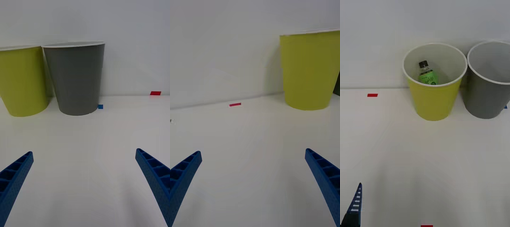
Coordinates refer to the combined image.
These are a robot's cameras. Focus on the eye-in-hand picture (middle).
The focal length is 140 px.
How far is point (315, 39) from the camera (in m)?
0.34
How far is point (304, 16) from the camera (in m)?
0.47
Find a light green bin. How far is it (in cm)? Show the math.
Pixel: (310, 71)
Opposite edges: (309, 33), (314, 110)
Size in the image = sqrt((314 - 309)**2 + (110 - 33)**2) = 77 px
Physical size ~ 22.8 cm
Depth = focal length * physical size / size in the image = 140 * 22.8 / 77 = 41.5 cm
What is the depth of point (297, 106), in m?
0.47
